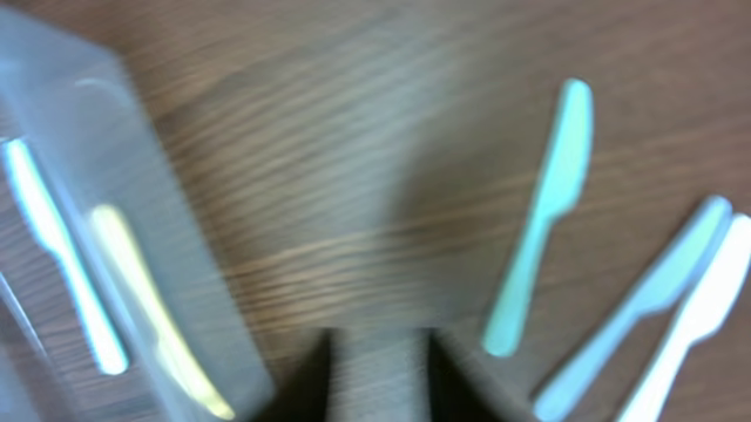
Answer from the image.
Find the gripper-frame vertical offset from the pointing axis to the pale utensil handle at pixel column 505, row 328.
down 10.3cm
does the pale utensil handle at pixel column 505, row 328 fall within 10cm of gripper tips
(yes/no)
no
